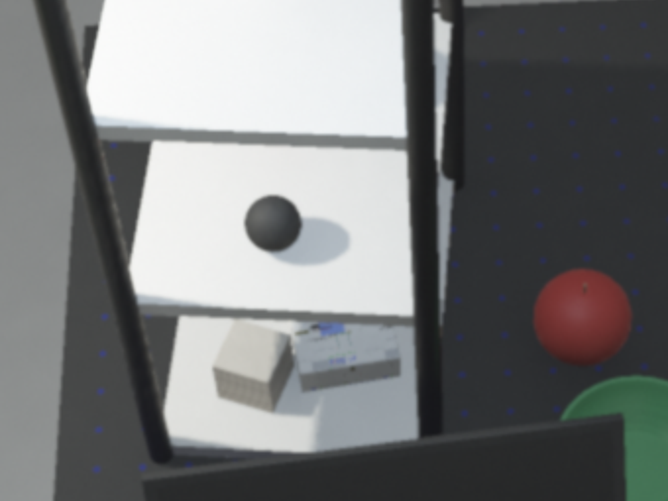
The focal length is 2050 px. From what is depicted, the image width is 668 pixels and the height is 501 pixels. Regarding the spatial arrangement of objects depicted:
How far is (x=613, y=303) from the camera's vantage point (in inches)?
65.06

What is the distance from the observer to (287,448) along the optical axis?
64.93 inches

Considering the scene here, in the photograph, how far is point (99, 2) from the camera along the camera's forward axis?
2903 millimetres

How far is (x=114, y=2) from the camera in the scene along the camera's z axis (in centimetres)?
139.5

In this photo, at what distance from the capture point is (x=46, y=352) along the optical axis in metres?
2.56

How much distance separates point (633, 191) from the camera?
5.914 ft

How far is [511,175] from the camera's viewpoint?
182.1cm

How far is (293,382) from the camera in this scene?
1687 millimetres
